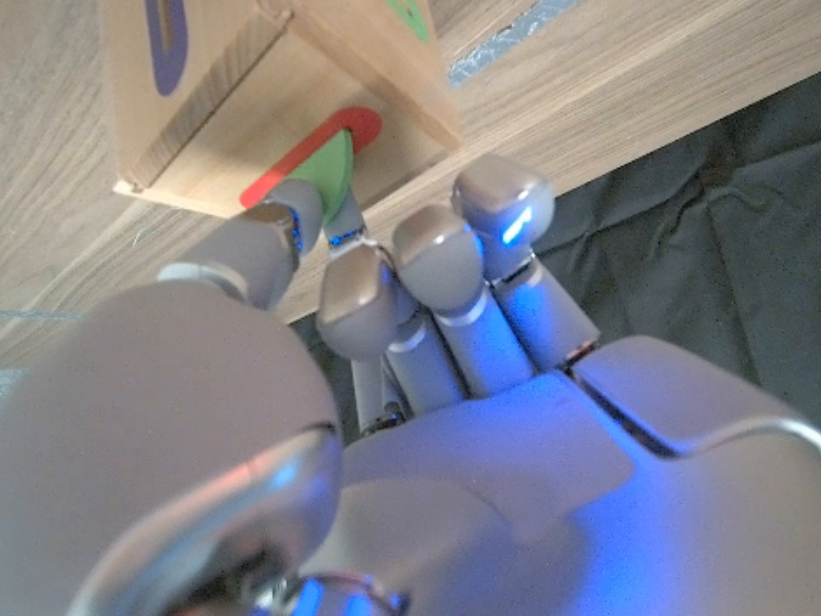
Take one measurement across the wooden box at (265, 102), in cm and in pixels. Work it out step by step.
True size ~ 11.0 cm
Opposite edges: (112, 102), (451, 102)
Size in the image = 451 - 112 = 339 px
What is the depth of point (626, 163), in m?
0.428
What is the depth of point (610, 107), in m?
0.321
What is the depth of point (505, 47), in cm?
23.3
